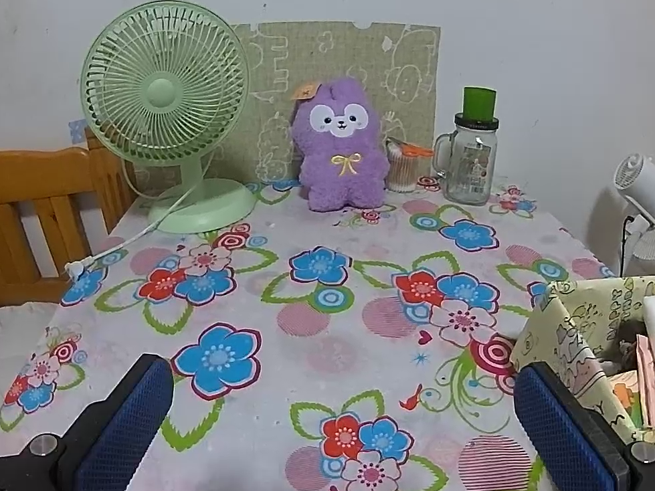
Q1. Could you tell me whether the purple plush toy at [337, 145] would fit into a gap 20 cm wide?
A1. yes

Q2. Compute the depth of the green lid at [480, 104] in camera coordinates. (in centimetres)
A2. Approximately 58.1 cm.

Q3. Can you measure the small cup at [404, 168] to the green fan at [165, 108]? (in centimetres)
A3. About 39.2 cm.

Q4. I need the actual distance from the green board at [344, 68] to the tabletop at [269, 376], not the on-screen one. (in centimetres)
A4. My estimate is 52.6 cm.

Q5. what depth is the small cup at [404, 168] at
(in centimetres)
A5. Close to 67.2 cm.

